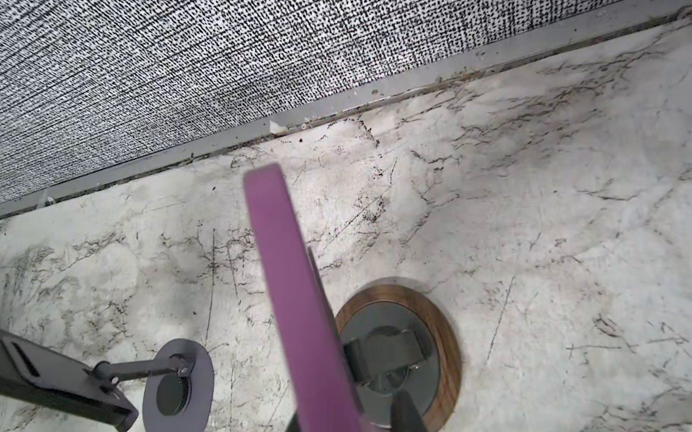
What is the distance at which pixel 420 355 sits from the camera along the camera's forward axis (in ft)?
0.701

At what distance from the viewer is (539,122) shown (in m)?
0.233

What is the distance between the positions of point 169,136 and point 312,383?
438mm

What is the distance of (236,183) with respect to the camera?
1.134 ft

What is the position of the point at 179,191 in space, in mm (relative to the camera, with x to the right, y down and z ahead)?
(-177, -25, 381)

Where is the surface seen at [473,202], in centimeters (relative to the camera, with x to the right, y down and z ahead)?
(8.6, -0.9, 24.0)

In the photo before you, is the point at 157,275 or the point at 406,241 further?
the point at 157,275

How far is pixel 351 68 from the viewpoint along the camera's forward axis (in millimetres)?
315

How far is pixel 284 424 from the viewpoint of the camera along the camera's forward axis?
0.854 feet

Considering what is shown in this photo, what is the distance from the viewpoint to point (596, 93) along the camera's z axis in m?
0.222

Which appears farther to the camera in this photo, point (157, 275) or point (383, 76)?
point (157, 275)

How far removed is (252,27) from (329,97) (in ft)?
0.295

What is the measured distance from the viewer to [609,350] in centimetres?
18.8

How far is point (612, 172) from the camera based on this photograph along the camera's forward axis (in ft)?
0.681

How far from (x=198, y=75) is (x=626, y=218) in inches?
13.77

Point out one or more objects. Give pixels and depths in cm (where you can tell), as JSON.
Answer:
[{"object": "wood-rimmed stand", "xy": [443, 341], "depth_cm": 21.8}, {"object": "phone", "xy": [293, 301]}]

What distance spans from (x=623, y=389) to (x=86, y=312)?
1.582 ft

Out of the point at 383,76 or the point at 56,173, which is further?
the point at 56,173
